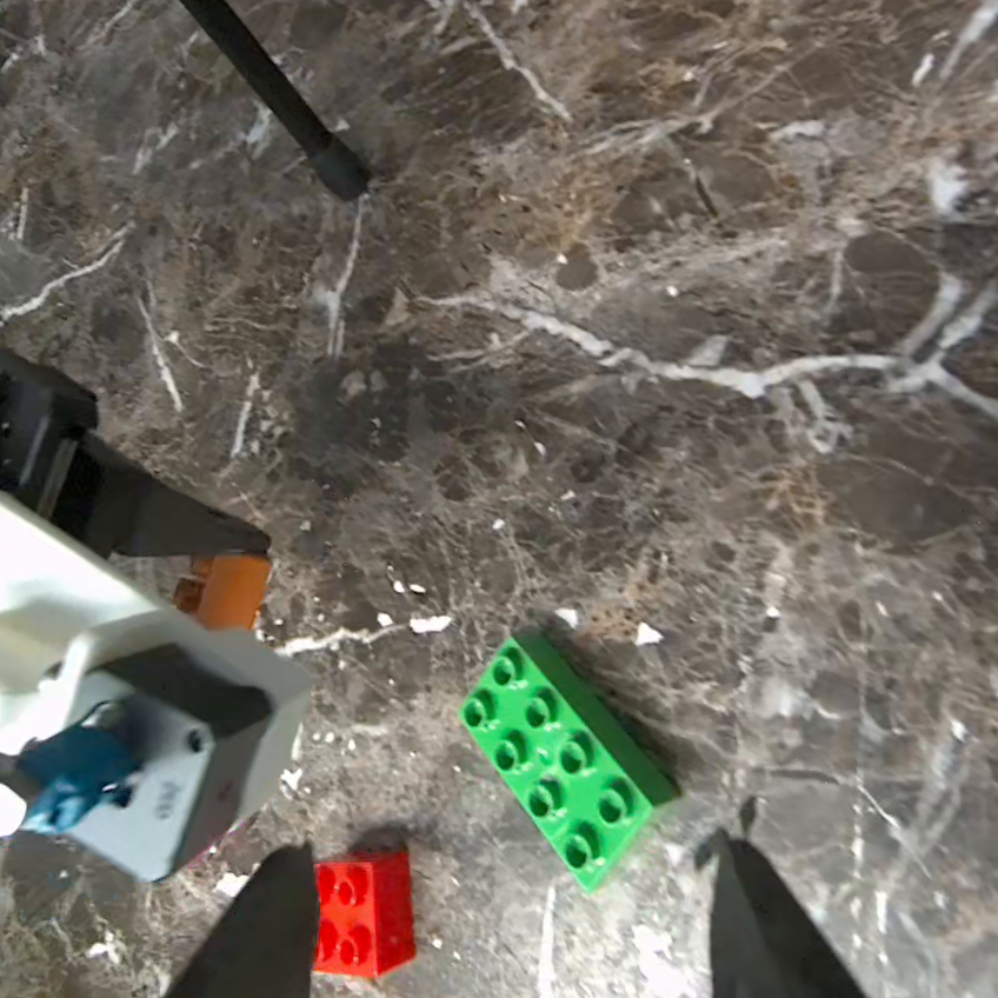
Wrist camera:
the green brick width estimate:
1.4 inches
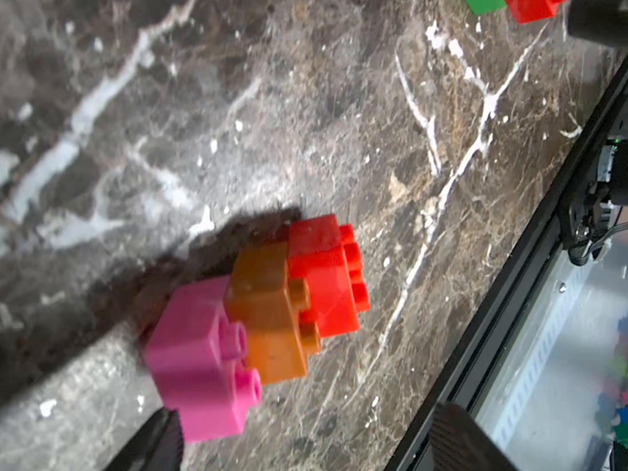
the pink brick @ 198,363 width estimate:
1.0 inches
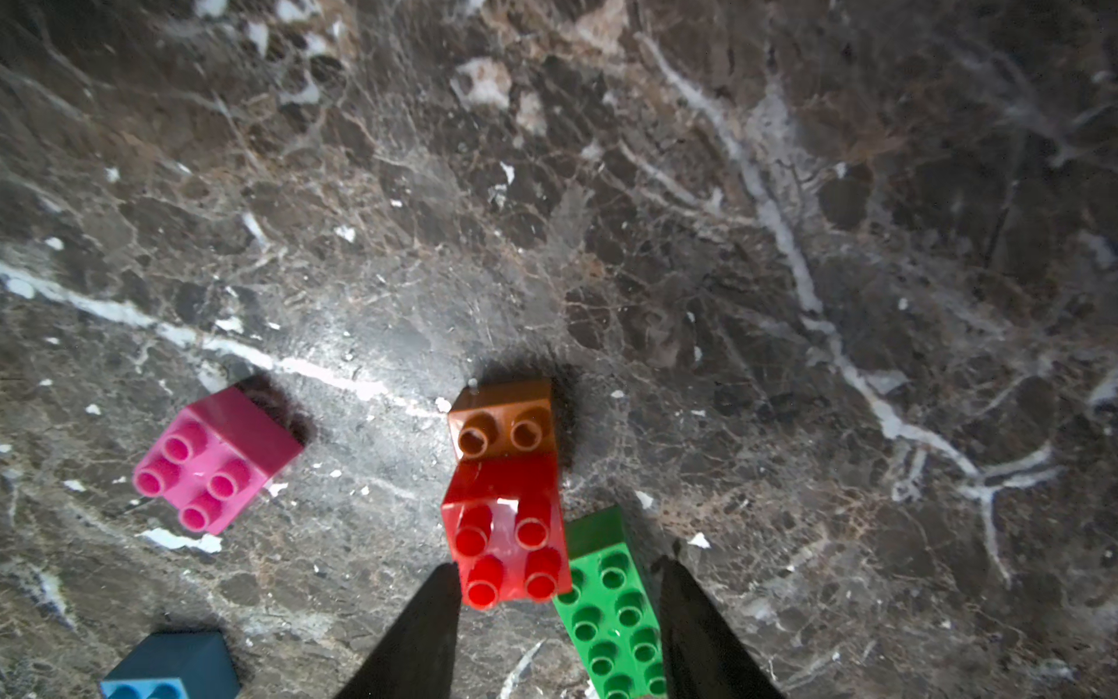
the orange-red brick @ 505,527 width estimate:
1.2 inches
